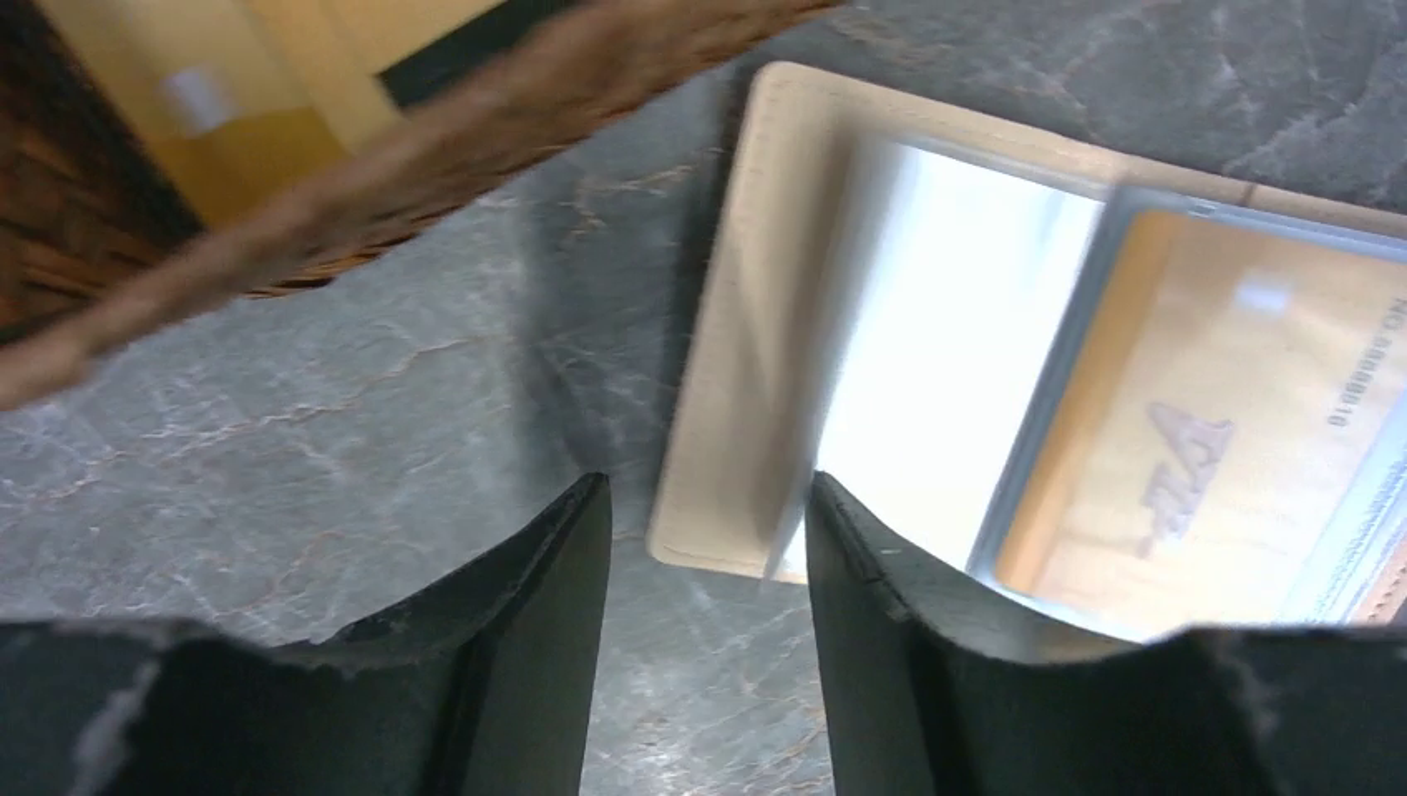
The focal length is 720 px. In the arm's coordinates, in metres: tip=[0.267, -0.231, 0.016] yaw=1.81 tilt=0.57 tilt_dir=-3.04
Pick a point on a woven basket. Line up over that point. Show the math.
Woven basket: at (613, 50)
Going straight down, the gripper lands at: (703, 476)
Error right in the picture ≈ -0.012 m
Error up in the picture ≈ 0.073 m
Picture right, in the arm's axes = (cos(yaw), sin(yaw)) = (cos(1.81), sin(1.81)) = (-0.237, 0.972)
Picture up, in the arm's axes = (-sin(yaw), cos(yaw)) = (-0.972, -0.237)
Move = error right × picture right + error up × picture up = -0.012 × (-0.237, 0.972) + 0.073 × (-0.972, -0.237) = (-0.068, -0.029) m
New position = tip + move = (0.267, -0.231) + (-0.068, -0.029) = (0.199, -0.260) m
Length of the move = √((-0.068)² + (-0.029)²) = 0.074 m
Lined up to begin with (within 0.02 m)? 0.074 ≥ 0.02, so no
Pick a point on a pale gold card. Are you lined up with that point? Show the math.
Pale gold card: at (1238, 377)
Going straight down, the gripper lands at: (703, 476)
Error right in the picture ≈ 0.104 m
Error up in the picture ≈ 0.023 m
Picture right, in the arm's axes = (cos(yaw), sin(yaw)) = (cos(1.81), sin(1.81)) = (-0.237, 0.972)
Picture up, in the arm's axes = (-sin(yaw), cos(yaw)) = (-0.972, -0.237)
Move = error right × picture right + error up × picture up = 0.104 × (-0.237, 0.972) + 0.023 × (-0.972, -0.237) = (-0.047, 0.096) m
New position = tip + move = (0.267, -0.231) + (-0.047, 0.096) = (0.220, -0.135) m
Length of the move = √((-0.047)² + 0.096²) = 0.107 m
Lined up (within 0.02 m)? 0.107 ≥ 0.02, so no
